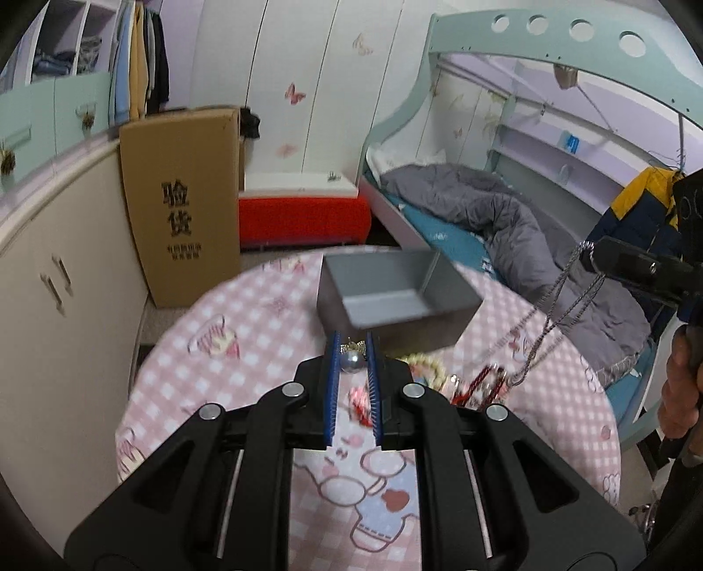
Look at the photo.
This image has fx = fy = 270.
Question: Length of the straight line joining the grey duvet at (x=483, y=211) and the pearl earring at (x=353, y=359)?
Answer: 124.3 centimeters

